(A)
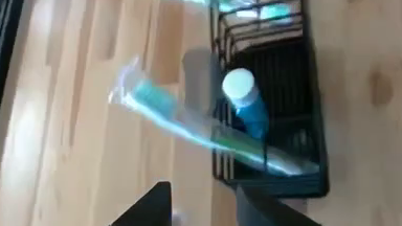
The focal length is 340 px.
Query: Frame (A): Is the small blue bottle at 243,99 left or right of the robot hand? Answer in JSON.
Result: {"answer": "right"}
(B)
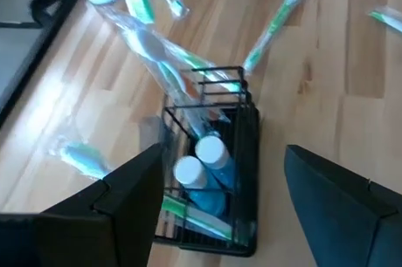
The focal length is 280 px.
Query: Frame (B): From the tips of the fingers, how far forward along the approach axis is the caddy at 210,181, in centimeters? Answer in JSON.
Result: {"answer_cm": 10.2}
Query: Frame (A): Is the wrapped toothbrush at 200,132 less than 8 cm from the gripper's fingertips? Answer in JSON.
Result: {"answer": false}
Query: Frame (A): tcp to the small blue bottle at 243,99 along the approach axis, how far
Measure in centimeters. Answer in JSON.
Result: {"answer_cm": 14.7}
